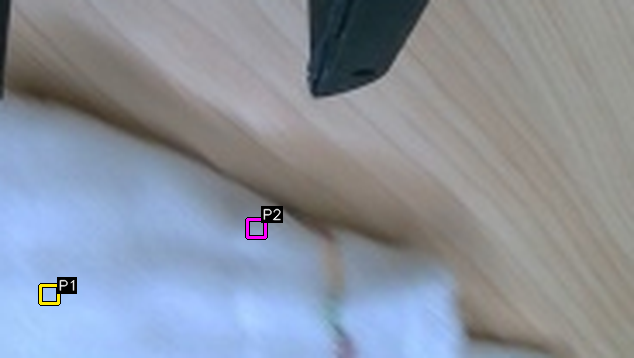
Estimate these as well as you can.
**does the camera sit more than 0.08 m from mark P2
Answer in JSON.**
{"estimate": true}

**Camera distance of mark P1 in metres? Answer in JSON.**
{"estimate_m": 0.156}

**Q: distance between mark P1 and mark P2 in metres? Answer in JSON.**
{"estimate_m": 0.049}

